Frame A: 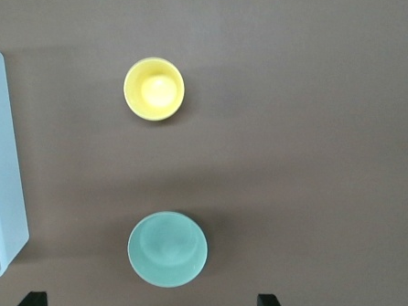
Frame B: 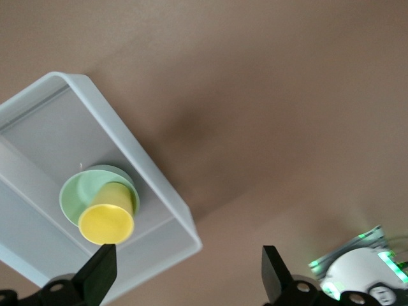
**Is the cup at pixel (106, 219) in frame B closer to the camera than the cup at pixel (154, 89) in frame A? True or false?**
True.

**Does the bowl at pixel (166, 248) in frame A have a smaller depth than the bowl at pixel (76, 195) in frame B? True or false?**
False.

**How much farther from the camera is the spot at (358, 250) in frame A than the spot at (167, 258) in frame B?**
16.7 cm.

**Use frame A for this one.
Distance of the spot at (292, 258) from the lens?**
About 58.4 cm.

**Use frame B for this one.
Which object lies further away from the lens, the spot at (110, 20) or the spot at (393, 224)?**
The spot at (393, 224).

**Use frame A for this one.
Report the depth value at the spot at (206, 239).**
About 57.1 cm.

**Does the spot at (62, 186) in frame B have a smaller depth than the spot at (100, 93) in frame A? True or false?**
True.

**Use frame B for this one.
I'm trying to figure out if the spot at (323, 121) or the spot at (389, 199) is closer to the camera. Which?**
The spot at (323, 121).

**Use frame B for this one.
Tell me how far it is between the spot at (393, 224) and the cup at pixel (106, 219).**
About 65.0 cm.

